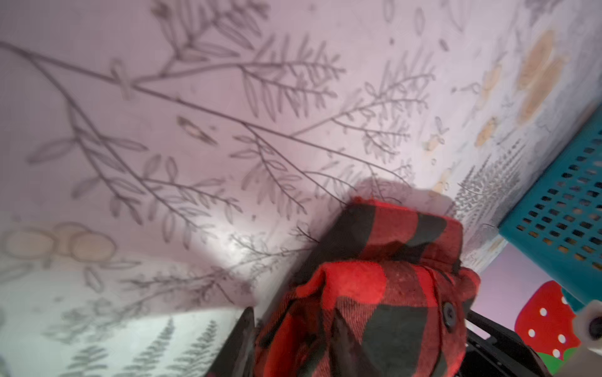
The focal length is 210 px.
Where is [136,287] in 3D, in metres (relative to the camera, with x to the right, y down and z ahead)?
(-0.048, 0.026, 0.064)

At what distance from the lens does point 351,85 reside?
67 millimetres

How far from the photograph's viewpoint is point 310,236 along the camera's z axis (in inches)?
3.74

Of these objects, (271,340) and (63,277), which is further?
(271,340)

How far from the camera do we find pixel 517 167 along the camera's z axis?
20.5 centimetres

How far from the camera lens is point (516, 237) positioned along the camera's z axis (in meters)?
0.275

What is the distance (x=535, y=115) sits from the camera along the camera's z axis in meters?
0.161

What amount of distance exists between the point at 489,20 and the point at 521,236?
0.306m

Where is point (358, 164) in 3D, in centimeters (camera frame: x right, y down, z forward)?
(2.7, -1.2, 8.7)

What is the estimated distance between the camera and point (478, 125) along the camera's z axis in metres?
0.123

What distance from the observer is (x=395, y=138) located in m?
0.091

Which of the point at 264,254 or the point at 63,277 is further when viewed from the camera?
the point at 264,254

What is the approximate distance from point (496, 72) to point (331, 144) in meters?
0.102

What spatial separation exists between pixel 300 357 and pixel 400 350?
48 mm

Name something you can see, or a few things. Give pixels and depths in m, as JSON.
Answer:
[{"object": "red-and-black shirt", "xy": [375, 294], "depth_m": 0.093}]

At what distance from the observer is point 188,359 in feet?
0.310

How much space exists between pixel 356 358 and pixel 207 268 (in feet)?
0.183

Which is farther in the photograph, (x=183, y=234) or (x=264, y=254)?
(x=264, y=254)
